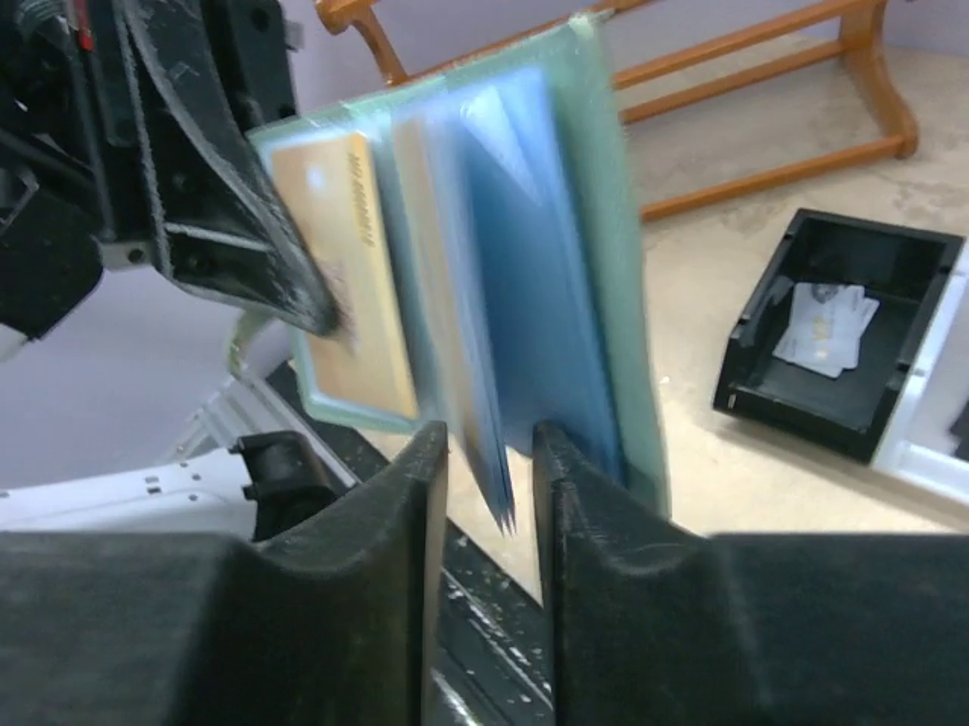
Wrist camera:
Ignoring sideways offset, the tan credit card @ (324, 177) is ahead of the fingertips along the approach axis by 7 cm.
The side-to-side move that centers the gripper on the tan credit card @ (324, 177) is 5 cm to the left.
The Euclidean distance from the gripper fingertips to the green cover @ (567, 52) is 9 cm.
